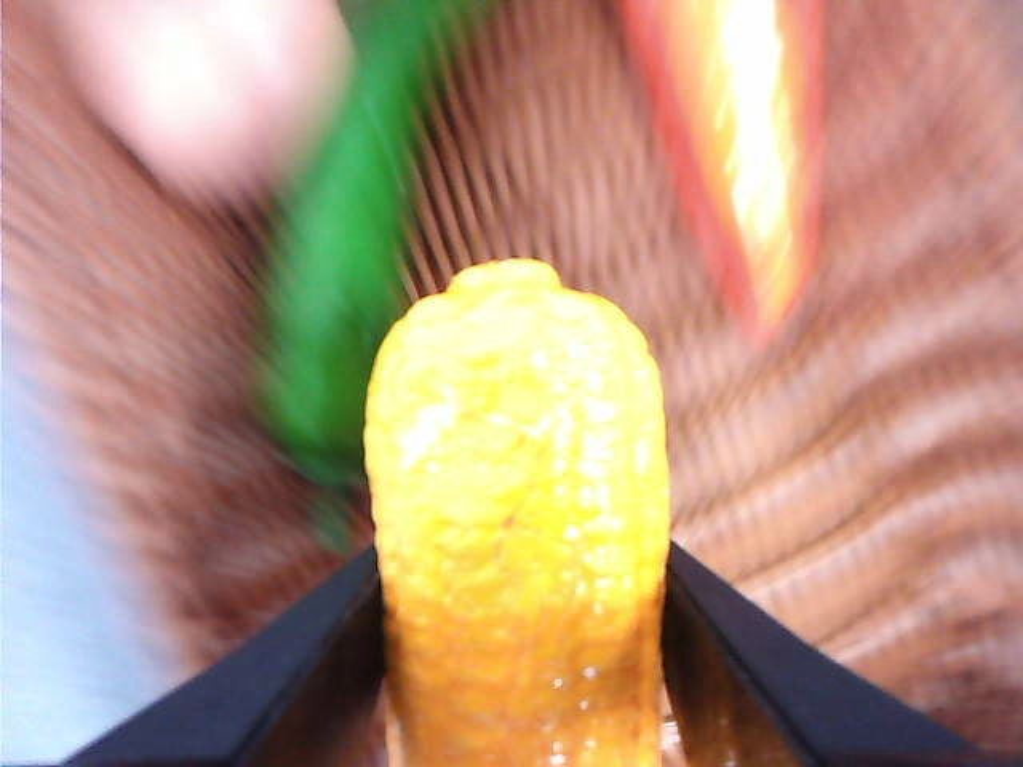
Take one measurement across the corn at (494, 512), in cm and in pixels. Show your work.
Real size: about 4.1 cm
Opposite edges: (373, 512), (670, 512)
Size in pixels = 670 - 373 = 297 px
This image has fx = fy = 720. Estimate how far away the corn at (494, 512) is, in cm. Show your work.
Distance from the camera = focal length * real size / size in pixels = 720 * 4.1 / 297 = 9.9 cm
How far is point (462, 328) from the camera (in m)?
0.094
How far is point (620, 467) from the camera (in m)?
0.095
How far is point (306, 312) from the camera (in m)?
0.165
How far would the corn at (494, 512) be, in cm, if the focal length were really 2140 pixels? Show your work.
Distance from the camera = focal length * real size / size in pixels = 2140 * 4.1 / 297 = 29.5 cm
